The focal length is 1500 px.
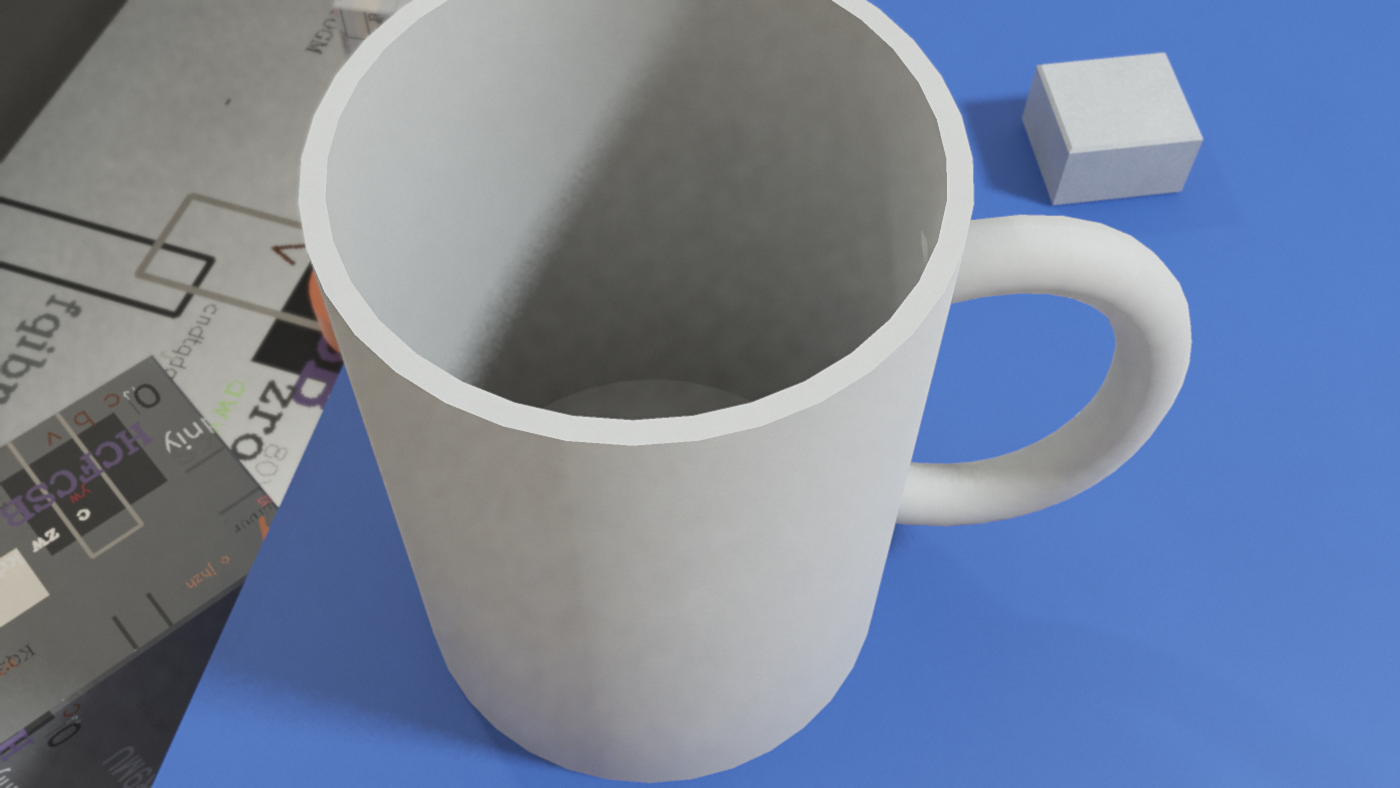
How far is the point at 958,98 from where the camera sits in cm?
31.9

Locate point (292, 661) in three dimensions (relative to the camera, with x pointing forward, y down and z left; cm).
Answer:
(24.8, 4.4, 6.7)

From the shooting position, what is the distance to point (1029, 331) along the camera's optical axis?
286 mm

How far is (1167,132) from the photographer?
11.50 inches

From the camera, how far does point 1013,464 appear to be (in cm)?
23.3

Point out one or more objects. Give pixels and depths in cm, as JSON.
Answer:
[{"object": "block", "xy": [1110, 128], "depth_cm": 29.2}]

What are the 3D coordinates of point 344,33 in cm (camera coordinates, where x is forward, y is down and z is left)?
(60.2, -14.4, 14.2)

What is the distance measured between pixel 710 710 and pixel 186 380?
16.25 inches

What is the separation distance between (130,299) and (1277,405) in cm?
46.1

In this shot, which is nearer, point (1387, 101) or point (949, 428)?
point (949, 428)

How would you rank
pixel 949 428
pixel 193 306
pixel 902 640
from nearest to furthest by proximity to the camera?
1. pixel 902 640
2. pixel 949 428
3. pixel 193 306

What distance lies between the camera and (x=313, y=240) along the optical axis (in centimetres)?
16.5

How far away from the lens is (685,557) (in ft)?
0.568

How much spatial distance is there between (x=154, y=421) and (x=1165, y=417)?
0.203 metres

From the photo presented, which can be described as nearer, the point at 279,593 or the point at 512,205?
the point at 512,205

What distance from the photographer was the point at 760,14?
19.6cm

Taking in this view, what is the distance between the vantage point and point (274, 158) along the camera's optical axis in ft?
2.086

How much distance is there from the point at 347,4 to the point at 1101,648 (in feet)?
1.452
